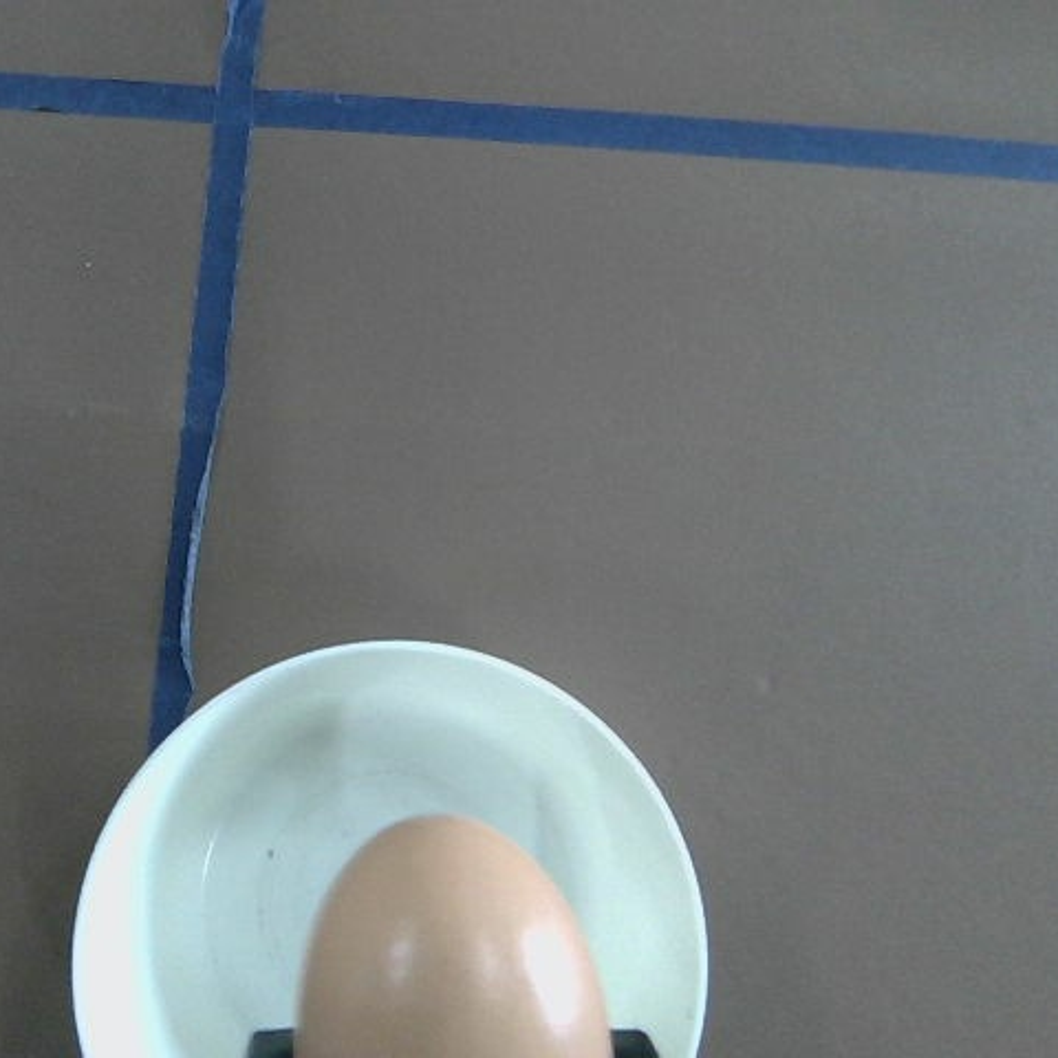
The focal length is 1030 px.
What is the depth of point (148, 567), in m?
0.252
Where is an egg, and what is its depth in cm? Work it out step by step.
Pixel: (448, 948)
Edge pixels: (311, 936), (580, 936)
Span in pixels = 580 - 311 = 269 px
Actual span: about 4.7 cm
Depth = focal length * actual span / span in pixels = 1030 * 4.7 / 269 = 18.0 cm
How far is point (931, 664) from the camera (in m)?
0.248
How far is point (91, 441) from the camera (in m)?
0.255
